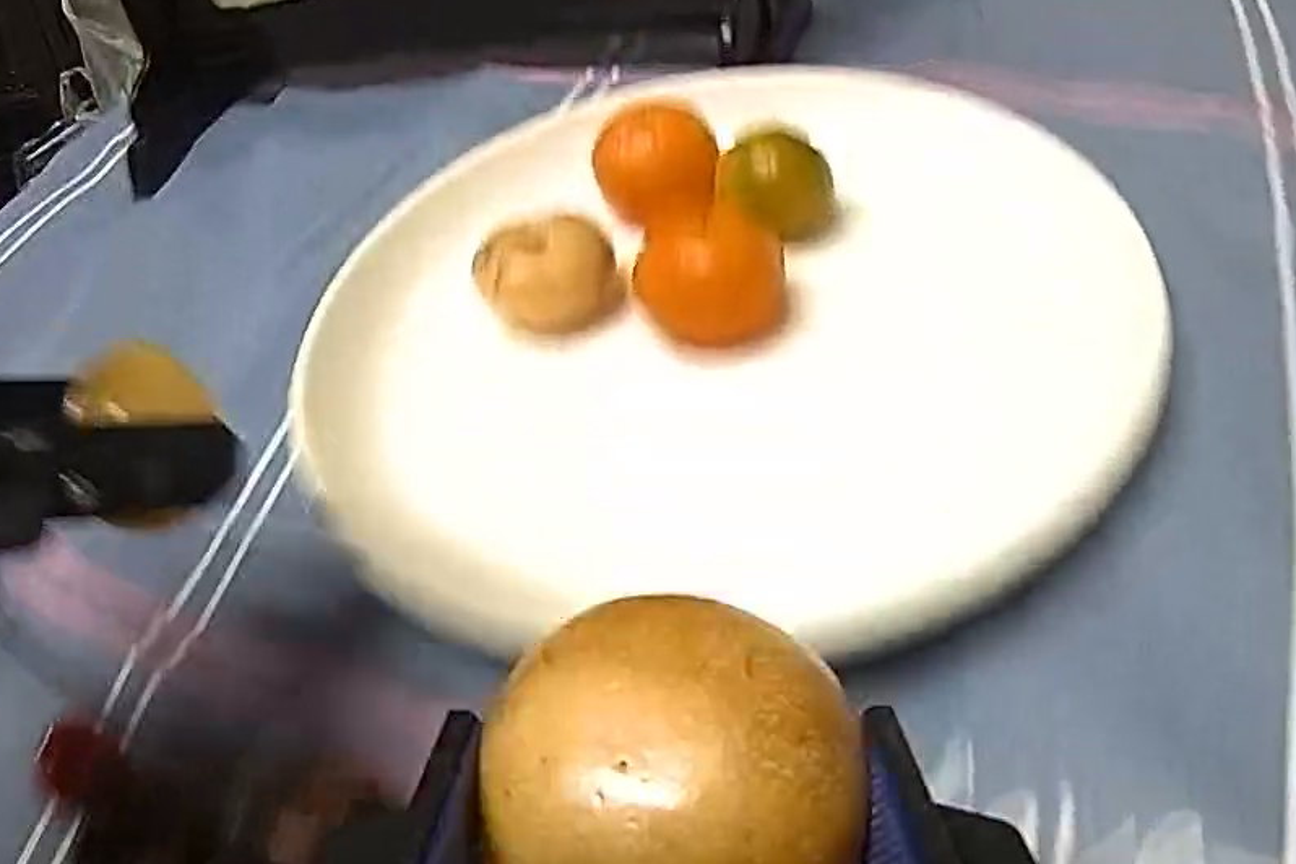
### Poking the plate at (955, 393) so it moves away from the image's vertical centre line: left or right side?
Left.

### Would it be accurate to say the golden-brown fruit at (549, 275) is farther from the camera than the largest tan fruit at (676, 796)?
Yes.

